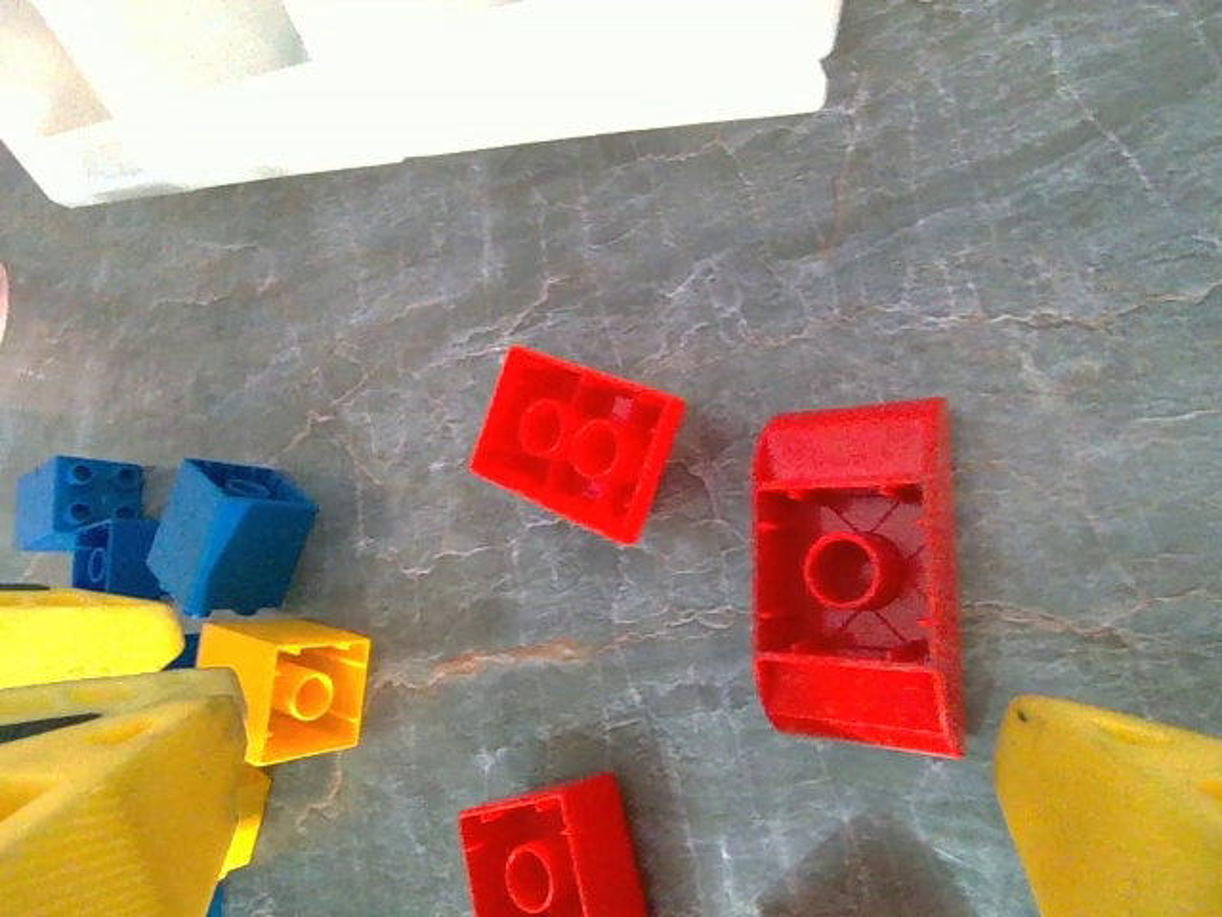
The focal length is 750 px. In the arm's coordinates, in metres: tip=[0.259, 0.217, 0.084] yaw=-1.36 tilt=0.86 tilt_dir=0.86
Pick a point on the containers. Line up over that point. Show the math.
Containers: at (480, 79)
Spot straight below the gripper: (776, 694)
Error right in the picture ~ -0.057 m
Error up in the picture ~ 0.135 m
Picture right, in the arm's axes = (cos(yaw), sin(yaw)) = (cos(-1.36), sin(-1.36)) = (0.209, -0.978)
Picture up, in the arm's axes = (-sin(yaw), cos(yaw)) = (0.978, 0.209)
Move = error right * picture right + error up * picture up = -0.057 * (0.209, -0.978) + 0.135 * (0.978, 0.209) = (0.120, 0.084) m
Goal = tip + move = (0.259, 0.217) + (0.120, 0.084) = (0.379, 0.301) m
Length of the move = sqrt(0.120**2 + 0.084**2) = 0.146 m
Lined up before moving (within 0.02 m)? 0.146 >= 0.02, so no
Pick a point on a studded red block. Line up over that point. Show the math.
Studded red block: at (577, 440)
Spot straight below the gripper: (776, 694)
Error right in the picture ~ -0.042 m
Error up in the picture ~ 0.051 m
Picture right, in the arm's axes = (cos(yaw), sin(yaw)) = (cos(-1.36), sin(-1.36)) = (0.209, -0.978)
Picture up, in the arm's axes = (-sin(yaw), cos(yaw)) = (0.978, 0.209)
Move = error right * picture right + error up * picture up = -0.042 * (0.209, -0.978) + 0.051 * (0.978, 0.209) = (0.041, 0.052) m
Goal = tip + move = (0.259, 0.217) + (0.041, 0.052) = (0.300, 0.269) m
Length of the move = sqrt(0.041**2 + 0.052**2) = 0.066 m
Lined up before moving (within 0.02 m)? 0.066 >= 0.02, so no
